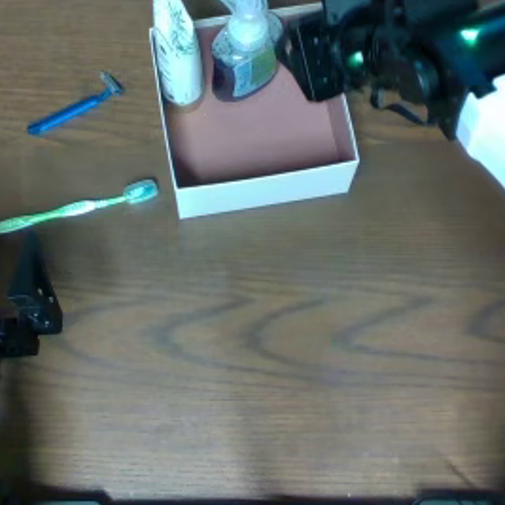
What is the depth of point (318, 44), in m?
0.68
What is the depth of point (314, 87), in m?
0.69
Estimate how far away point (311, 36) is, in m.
0.68
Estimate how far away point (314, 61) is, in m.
0.68
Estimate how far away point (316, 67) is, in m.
0.68
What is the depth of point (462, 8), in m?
0.58
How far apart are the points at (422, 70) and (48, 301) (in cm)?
37.9
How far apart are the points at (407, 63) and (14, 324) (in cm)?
36.8
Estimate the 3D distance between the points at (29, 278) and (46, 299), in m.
0.05
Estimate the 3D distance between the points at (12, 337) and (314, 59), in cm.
32.8
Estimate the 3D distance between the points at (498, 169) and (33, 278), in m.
0.38
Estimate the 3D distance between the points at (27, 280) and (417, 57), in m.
0.36
